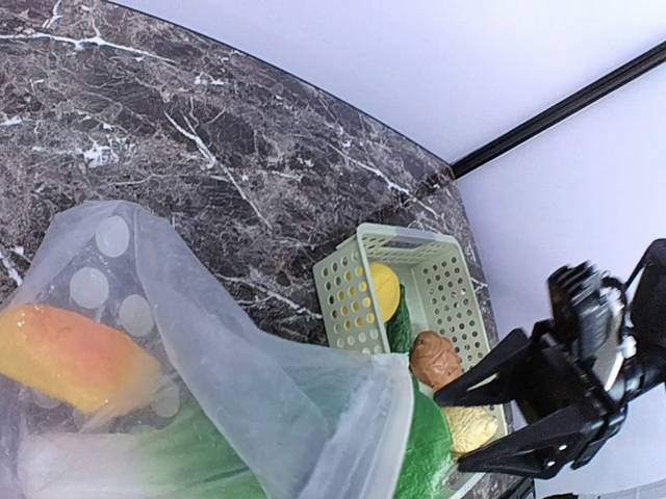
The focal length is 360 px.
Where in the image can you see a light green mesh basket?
(349, 301)

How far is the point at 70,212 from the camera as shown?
0.230 meters

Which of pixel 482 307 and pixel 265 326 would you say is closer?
pixel 265 326

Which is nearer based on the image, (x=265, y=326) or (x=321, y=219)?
(x=265, y=326)

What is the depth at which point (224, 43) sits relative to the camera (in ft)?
1.513

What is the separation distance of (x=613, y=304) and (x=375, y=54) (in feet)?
1.723

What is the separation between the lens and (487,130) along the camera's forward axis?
2.414ft

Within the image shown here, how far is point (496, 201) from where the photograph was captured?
0.772 m

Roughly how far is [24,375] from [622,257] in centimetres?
85.2

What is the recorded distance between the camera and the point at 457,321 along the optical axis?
453 mm

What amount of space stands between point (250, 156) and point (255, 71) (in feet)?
0.527

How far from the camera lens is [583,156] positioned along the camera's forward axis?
0.619m

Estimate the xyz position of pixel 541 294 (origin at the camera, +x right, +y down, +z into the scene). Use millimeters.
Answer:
(462, 93, 658)

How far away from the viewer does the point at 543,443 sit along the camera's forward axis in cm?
15.9

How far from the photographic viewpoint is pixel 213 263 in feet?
1.026

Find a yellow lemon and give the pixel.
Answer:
[383,291]

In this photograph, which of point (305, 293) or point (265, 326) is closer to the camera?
point (265, 326)

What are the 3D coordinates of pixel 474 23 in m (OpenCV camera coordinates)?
(0.246, -0.373, 0.468)

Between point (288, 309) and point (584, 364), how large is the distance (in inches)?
10.42
